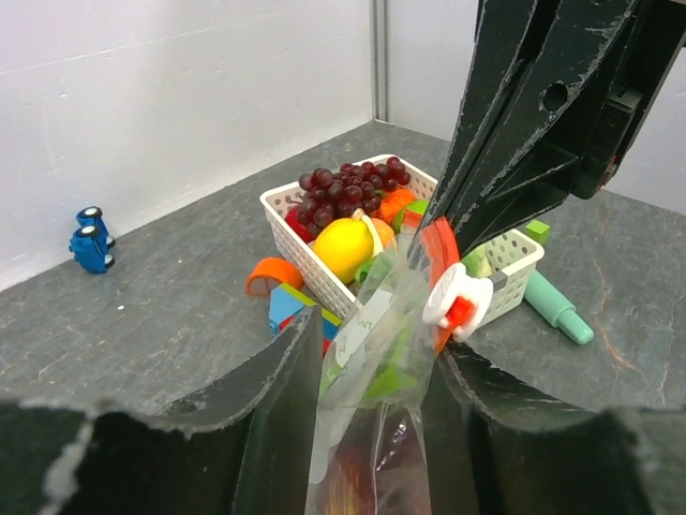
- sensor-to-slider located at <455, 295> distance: 12.7 centimeters
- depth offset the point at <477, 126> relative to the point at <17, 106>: -41.3 centimeters
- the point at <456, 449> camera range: 8.1 centimeters
